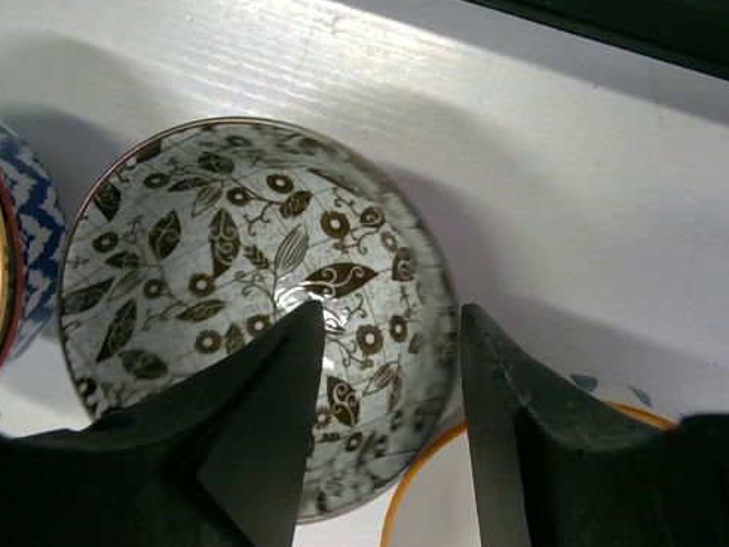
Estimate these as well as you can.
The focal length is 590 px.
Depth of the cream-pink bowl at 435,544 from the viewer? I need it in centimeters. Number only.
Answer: 19.7
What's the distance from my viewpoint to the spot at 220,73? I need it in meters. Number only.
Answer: 0.212
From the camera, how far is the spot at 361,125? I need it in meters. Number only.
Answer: 0.202
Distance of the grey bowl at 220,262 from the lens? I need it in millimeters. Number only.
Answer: 206
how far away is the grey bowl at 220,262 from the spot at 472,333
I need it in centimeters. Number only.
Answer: 11.3
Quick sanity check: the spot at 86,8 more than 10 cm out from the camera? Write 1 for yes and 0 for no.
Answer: 1
